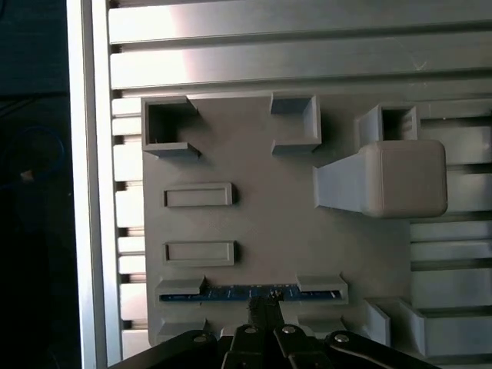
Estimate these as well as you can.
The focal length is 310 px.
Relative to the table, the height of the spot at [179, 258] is 0.017 metres.
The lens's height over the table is 0.257 metres.
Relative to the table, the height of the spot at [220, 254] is 0.017 metres.
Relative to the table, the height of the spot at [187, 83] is 0.000 metres.
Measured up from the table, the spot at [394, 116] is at 0.034 metres.
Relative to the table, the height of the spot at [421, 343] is 0.042 metres.
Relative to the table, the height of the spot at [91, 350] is 0.000 metres.
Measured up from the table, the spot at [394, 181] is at 0.146 metres.
